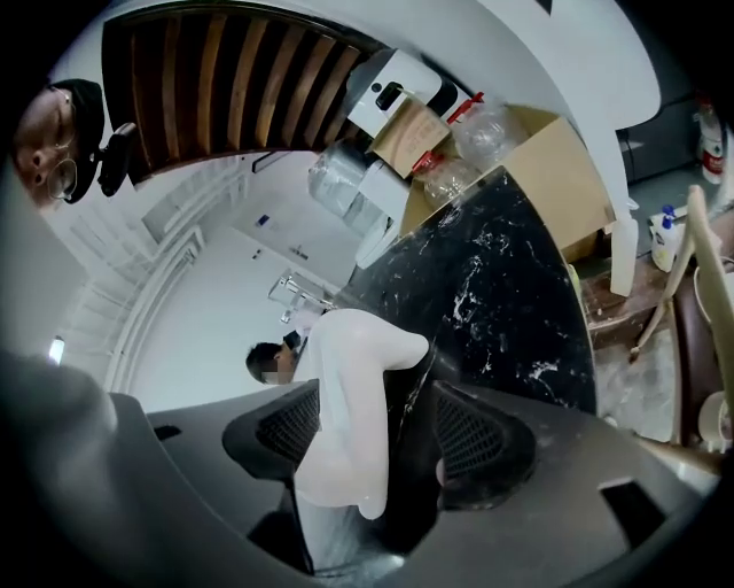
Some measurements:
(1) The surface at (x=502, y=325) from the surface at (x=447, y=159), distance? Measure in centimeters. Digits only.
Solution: 83.3
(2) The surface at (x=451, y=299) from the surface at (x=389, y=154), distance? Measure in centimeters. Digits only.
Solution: 86.2
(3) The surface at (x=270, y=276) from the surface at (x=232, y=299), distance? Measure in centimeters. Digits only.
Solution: 60.0
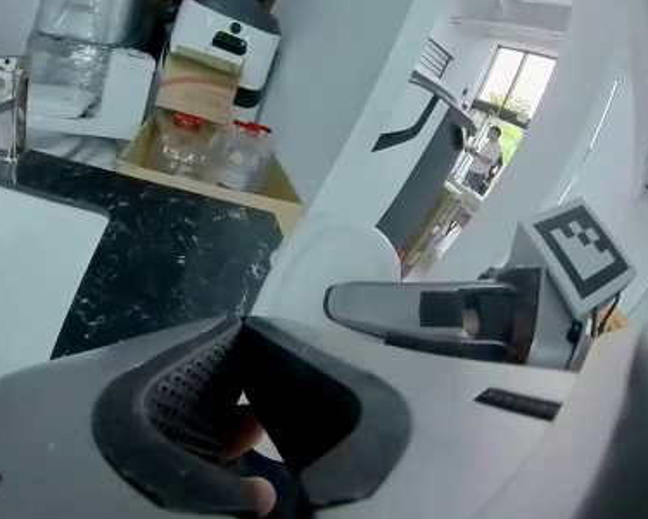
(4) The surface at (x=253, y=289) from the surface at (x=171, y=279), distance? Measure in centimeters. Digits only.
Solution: 10.6
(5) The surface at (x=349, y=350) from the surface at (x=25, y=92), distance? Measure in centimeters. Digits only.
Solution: 49.1
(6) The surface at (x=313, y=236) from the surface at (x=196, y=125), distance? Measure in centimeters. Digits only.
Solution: 92.9
